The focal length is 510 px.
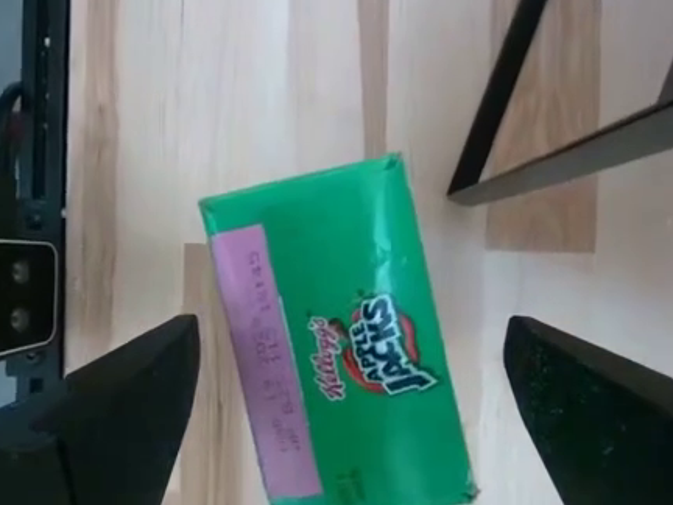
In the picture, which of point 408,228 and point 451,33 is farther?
point 451,33

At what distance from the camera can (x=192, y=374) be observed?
0.098 metres

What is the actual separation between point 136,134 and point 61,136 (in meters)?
0.033

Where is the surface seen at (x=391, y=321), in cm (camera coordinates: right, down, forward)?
(1.0, 1.3, 9.7)

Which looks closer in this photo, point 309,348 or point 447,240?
point 309,348

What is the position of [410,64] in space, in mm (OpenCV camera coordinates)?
(32, -81, 220)

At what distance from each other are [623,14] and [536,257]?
114 mm

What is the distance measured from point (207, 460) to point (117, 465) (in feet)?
0.544

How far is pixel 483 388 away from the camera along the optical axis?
0.720ft

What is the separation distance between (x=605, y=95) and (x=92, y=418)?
23.5cm

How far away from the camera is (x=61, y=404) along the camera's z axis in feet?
0.206

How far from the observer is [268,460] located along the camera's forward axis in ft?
0.314

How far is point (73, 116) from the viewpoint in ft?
0.716

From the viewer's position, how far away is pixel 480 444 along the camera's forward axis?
0.219 m

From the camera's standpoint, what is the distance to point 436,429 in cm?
9.7

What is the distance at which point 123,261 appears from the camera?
0.716 ft

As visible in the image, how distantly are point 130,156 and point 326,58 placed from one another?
0.318ft

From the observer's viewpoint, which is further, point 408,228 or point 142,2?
point 142,2

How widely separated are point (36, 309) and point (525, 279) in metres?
0.203

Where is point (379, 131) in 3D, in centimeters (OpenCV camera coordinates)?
(1.8, -5.2, 22.0)

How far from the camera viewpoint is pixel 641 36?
0.226 metres
